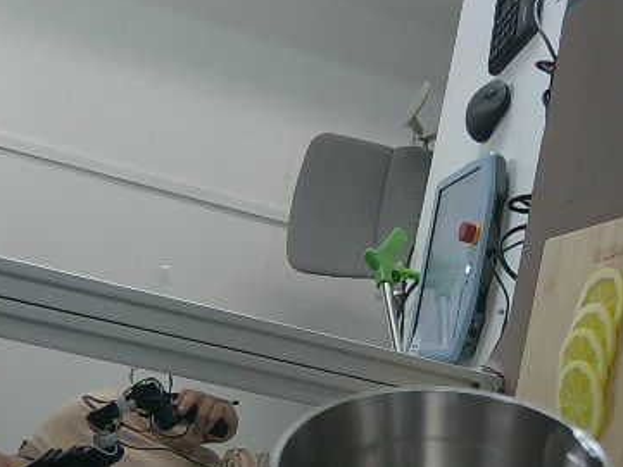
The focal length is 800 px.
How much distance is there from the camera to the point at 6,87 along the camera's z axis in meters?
2.619

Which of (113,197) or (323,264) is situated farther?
(113,197)

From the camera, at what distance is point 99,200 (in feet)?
8.555

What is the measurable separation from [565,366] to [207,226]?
2181 mm

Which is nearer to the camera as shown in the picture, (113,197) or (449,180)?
(449,180)

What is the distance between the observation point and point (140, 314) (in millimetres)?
646

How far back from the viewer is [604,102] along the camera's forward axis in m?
0.663

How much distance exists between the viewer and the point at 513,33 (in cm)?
119.2

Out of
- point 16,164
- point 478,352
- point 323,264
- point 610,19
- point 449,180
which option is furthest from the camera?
point 16,164

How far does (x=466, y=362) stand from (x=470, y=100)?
0.421 m

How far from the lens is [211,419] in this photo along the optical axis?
5.519 feet

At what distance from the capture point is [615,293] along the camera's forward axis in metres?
0.530

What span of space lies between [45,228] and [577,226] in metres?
2.170

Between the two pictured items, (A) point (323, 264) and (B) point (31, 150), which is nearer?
(A) point (323, 264)

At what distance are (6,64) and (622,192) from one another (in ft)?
7.893

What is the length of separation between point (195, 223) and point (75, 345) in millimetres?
2037

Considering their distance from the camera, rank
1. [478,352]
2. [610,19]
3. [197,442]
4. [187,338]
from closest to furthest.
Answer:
[187,338], [610,19], [478,352], [197,442]

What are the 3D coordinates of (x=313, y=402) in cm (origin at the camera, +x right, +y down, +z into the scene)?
(0.1, 14.1, 66.1)

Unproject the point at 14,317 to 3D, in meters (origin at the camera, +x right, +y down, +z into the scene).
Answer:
(-0.227, 0.065, 0.628)

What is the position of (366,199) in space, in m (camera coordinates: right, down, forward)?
(0.160, -0.099, 2.322)

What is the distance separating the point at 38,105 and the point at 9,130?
0.118m

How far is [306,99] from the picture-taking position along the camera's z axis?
2.827 metres

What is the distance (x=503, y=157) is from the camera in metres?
1.110
